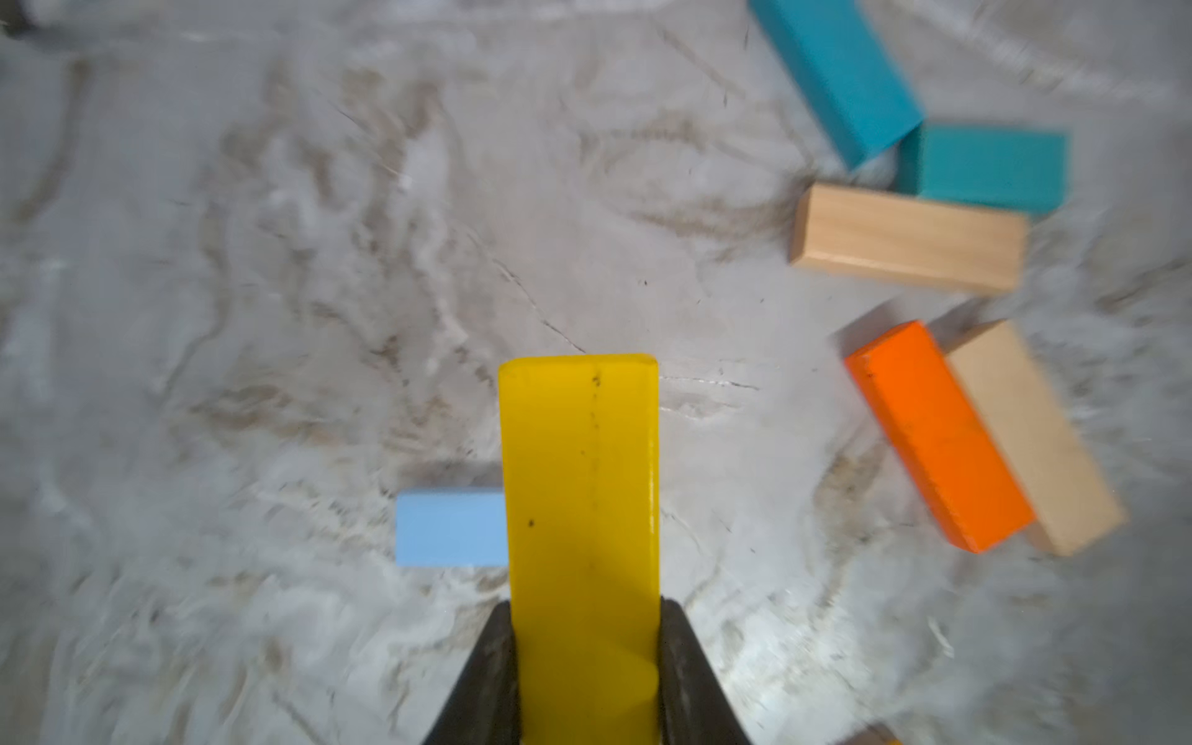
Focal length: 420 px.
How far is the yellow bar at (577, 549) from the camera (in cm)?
7.9
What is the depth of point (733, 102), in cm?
18.6
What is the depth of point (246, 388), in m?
0.189
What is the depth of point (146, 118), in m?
0.194
